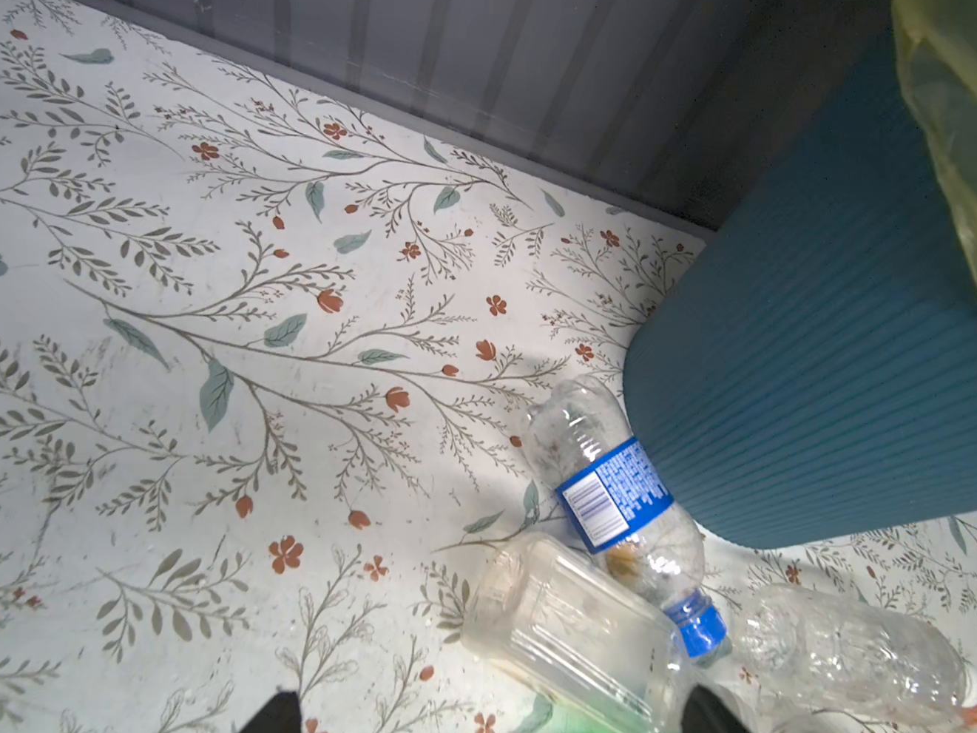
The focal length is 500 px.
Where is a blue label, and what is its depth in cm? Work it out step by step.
Position in the image: (614, 497)
Edges: (573, 522), (654, 472)
Span in the image = sqrt((654 - 573)**2 + (522 - 472)**2) = 95 px
Real span ~ 5.2 cm
Distance from the camera = focal length * real span / span in the image = 500 * 5.2 / 95 = 27.4 cm
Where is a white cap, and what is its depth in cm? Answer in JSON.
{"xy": [974, 691], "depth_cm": 32.1}
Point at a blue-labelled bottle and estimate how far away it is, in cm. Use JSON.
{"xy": [585, 454], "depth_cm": 28.1}
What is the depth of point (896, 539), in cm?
41.9
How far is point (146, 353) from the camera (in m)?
0.264
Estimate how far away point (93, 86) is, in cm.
31.5
